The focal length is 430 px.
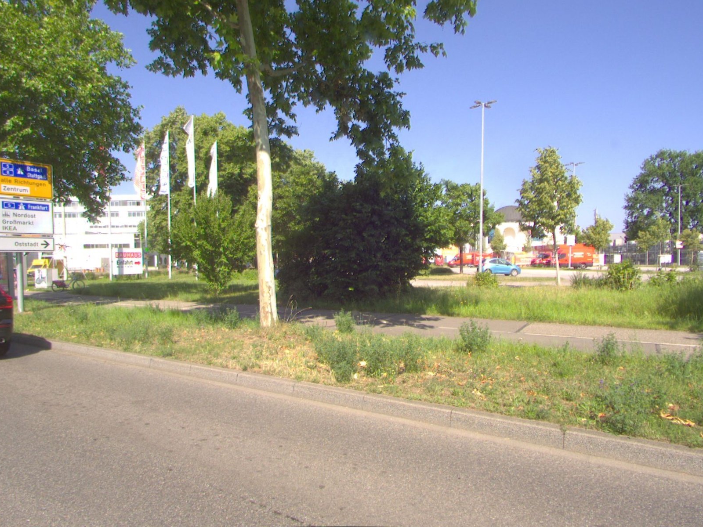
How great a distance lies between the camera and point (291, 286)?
54.3ft

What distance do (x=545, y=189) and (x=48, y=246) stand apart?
764 inches

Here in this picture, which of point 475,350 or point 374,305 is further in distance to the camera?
point 374,305

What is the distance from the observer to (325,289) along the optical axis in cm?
1719

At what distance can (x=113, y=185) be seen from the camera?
15.8m

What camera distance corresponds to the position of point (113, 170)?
52.3 feet

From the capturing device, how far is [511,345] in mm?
7691

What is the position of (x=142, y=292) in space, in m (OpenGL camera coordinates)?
(-10.89, -1.44, -22.14)

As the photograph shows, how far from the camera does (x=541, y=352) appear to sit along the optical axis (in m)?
7.13

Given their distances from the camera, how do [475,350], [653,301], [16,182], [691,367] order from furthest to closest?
[16,182], [653,301], [475,350], [691,367]

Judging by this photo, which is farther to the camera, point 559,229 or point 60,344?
point 559,229

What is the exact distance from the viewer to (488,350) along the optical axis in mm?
7414

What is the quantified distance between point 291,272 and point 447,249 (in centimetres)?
605

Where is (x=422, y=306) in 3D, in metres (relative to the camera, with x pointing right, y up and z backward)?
(2.18, -1.28, -13.29)

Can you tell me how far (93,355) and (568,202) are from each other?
18.3m

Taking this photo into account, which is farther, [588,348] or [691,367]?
[588,348]

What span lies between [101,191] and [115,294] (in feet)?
18.1

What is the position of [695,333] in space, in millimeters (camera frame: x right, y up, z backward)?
(7413, -1465, -9466)

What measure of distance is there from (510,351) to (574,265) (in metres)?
57.6

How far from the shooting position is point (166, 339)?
7.99m

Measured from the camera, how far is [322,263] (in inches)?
644

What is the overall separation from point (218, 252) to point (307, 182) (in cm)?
794

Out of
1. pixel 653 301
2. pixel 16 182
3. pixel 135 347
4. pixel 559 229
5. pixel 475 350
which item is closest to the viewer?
pixel 475 350
